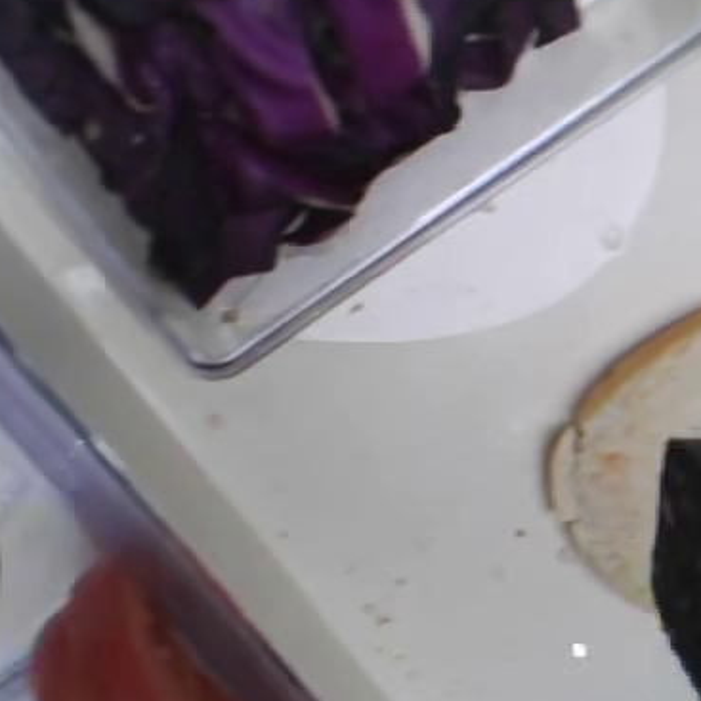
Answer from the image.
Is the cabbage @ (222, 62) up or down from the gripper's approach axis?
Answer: Up
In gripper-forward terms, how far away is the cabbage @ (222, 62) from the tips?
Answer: 8.0 centimeters
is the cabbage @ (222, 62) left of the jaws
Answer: Yes
